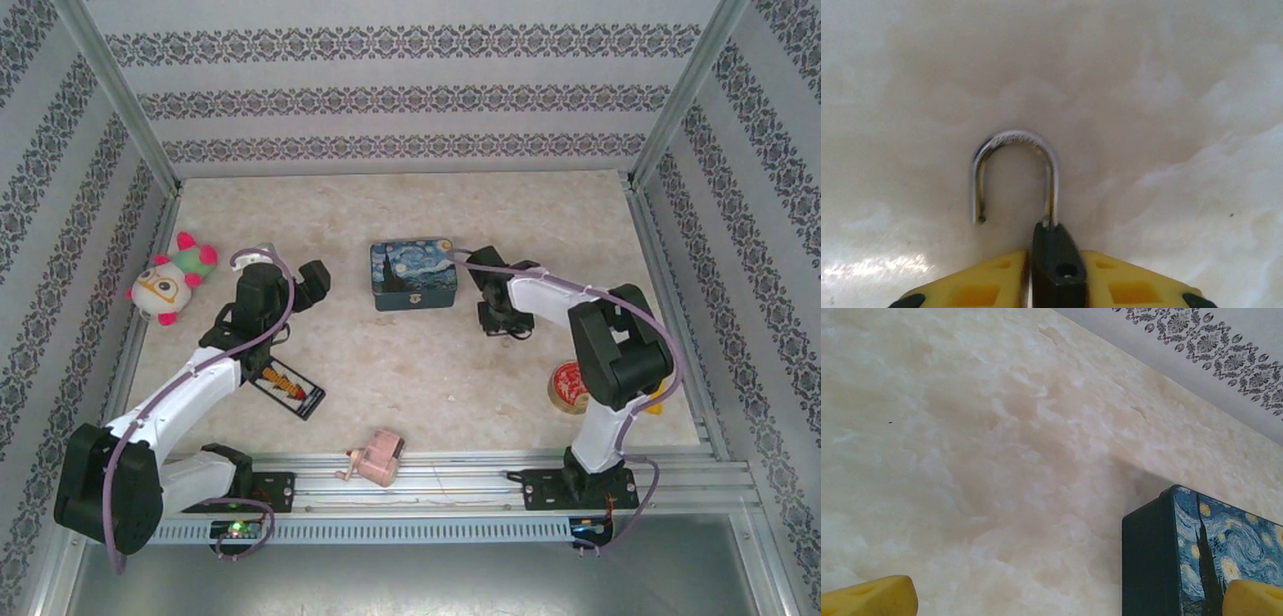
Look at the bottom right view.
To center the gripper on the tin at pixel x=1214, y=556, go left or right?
My answer: right.
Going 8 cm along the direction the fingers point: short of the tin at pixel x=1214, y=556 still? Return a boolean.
true
